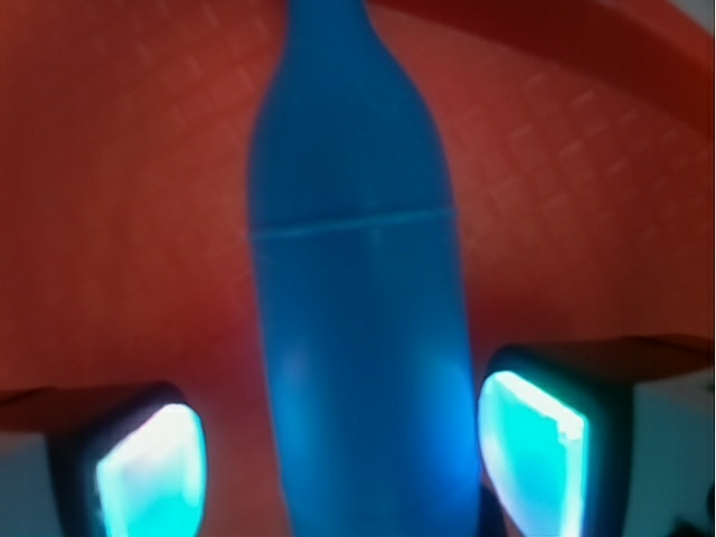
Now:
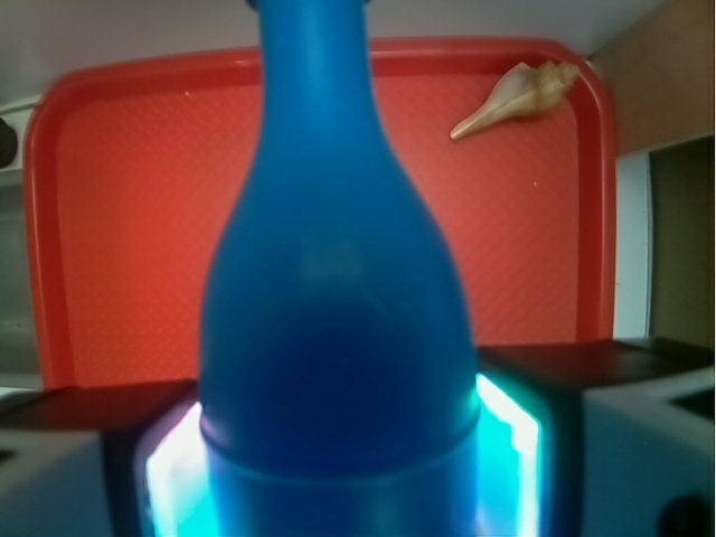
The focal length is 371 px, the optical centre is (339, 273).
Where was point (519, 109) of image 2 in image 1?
out of view
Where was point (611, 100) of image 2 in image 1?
out of view
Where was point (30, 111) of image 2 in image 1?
out of view
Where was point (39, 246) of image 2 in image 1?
out of view
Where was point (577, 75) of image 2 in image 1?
out of view
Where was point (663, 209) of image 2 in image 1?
out of view
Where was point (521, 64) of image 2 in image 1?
out of view
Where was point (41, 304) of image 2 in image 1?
out of view
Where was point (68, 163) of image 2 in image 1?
out of view
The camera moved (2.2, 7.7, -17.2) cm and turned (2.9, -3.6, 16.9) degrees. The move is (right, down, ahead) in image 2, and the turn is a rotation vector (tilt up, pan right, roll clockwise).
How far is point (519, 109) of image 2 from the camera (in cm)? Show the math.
In image 1: out of view, so can't triangulate
Depth by eye ≈ 23.0 cm
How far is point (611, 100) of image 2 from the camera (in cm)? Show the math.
In image 1: out of view, so can't triangulate
Depth by eye ≈ 22.9 cm
